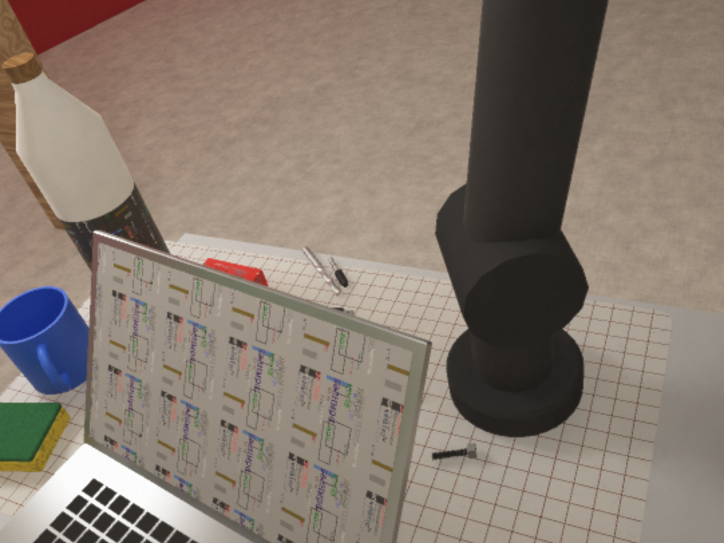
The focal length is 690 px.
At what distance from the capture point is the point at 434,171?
84.02 inches

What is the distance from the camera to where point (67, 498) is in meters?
0.63

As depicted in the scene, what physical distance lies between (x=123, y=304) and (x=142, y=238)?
0.503 ft

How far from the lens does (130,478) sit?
63.6 cm

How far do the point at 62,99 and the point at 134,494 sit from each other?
0.38m

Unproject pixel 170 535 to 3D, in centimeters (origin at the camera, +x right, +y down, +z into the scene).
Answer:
(-16.4, 22.6, 58.4)

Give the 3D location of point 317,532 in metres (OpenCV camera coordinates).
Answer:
(-0.034, 0.201, 0.523)

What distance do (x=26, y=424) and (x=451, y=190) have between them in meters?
1.53

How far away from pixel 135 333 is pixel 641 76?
2.15m

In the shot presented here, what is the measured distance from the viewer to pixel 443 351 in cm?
69.2

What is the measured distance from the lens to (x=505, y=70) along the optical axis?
412 millimetres

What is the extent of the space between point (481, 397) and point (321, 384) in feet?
0.54

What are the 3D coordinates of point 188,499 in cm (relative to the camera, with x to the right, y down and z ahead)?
(-15.3, 20.1, 60.3)

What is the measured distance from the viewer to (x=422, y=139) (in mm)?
2282

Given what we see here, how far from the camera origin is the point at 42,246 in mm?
2252

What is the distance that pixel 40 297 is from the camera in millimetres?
766

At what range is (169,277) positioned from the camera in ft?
1.91
